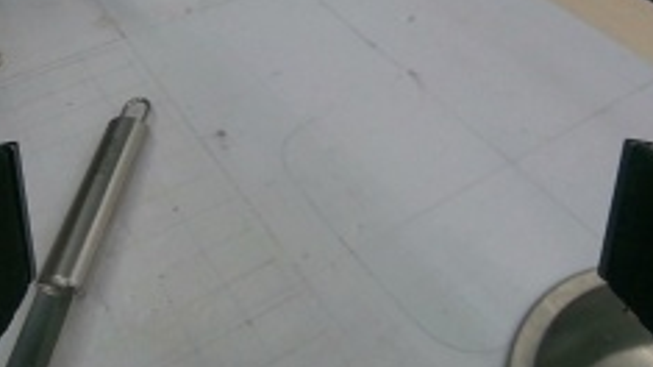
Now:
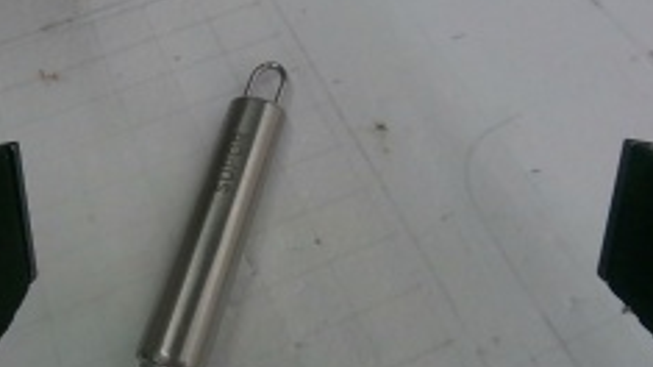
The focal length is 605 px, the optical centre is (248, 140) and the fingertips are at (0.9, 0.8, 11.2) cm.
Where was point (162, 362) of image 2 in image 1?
[56, 285]
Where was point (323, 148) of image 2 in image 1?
[179, 151]
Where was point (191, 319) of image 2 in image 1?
[78, 254]
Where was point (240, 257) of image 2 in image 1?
[116, 218]
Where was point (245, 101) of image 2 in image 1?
[120, 120]
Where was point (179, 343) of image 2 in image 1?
[69, 269]
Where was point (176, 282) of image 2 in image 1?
[66, 233]
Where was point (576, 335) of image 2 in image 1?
[361, 246]
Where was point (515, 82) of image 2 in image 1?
[317, 97]
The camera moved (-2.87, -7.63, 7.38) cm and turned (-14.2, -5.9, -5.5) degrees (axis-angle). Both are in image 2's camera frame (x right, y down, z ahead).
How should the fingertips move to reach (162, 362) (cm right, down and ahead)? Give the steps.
In image 1: (56, 285)
Lens distortion: small
Without the rotation = (56, 285) rotated by (14.2, 5.9, 5.5) degrees = (121, 116)
Shift in y = 116 - 362 = -246 px
Pixels from centre = 116 - 140 = -24 px
Depth = (focal length * move down - pixels from centre * move ahead) / shift = (605 * (-7.63) - (-24) * 7.38) / (-246) = (-4616.15 - (-177.12)) / (-246) = -4439.03 / (-246) = 18.0 cm
Right of the camera = (x - centre x) * depth / focal length = (162 - 248) * 18.0 / 605 = -2.6 cm
Down from the camera = (y - centre y) * depth / focal length = (362 - 140) * 18.0 / 605 = 6.6 cm
From the fingertips = (right, down, depth) - fingertips = (-2.6, 6.6, 18.0) - (0.9, 0.8, 11.2) = (-3.5, 5.8, 6.8) cm
Between the fingers? no
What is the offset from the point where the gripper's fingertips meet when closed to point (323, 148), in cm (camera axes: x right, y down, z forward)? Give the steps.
In image 1: (179, 151)
Lens distortion: small
Without the rotation = (179, 151) rotated by (14.2, 5.9, 5.5) degrees = (247, -5)
Shift in y = -5 - 148 = -153 px
Pixels from centre = -5 - 140 = -145 px
Depth = (focal length * move down - pixels from centre * move ahead) / shift = (605 * (-7.63) - (-145) * 7.38) / (-153) = (-4616.15 - (-1070.1)) / (-153) = -3546.05 / (-153) = 23.2 cm
Right of the camera = (x - centre x) * depth / focal length = (323 - 248) * 23.2 / 605 = 2.9 cm
Down from the camera = (y - centre y) * depth / focal length = (148 - 140) * 23.2 / 605 = 0.3 cm
From the fingertips = (right, down, depth) - fingertips = (2.9, 0.3, 23.2) - (0.9, 0.8, 11.2) = (2.0, -0.5, 12.0) cm
Between the fingers? no
